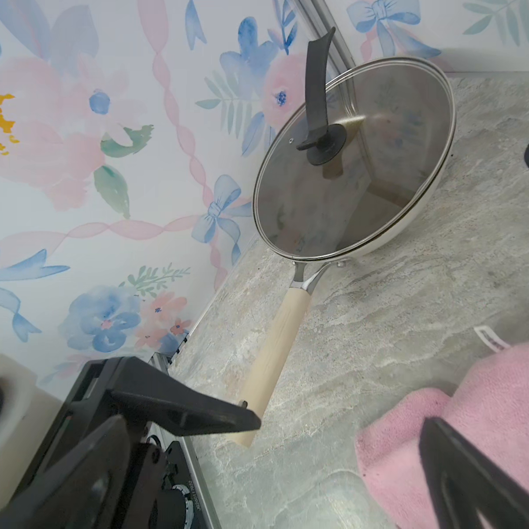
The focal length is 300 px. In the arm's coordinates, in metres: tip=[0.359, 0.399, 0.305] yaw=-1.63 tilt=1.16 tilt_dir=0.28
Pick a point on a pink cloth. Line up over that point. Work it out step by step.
Pink cloth: pixel (517, 406)
Spot straight below the gripper: (459, 461)
Error right in the image ≈ 0.061 m
Error up in the image ≈ 0.034 m
Image right, in the arm's axes = (cos(yaw), sin(yaw)) = (cos(-1.63), sin(-1.63)) = (-0.059, -0.998)
Image up, in the arm's axes = (-sin(yaw), cos(yaw)) = (0.998, -0.059)
Move = error right × image right + error up × image up = 0.061 × (-0.059, -0.998) + 0.034 × (0.998, -0.059) = (0.030, -0.063) m
New position = tip + move = (0.359, 0.399) + (0.030, -0.063) = (0.389, 0.336) m
Distance to move = √(0.030² + (-0.063)²) = 0.070 m
Lined up before moving (within 0.02 m)? 0.070 ≥ 0.02, so no
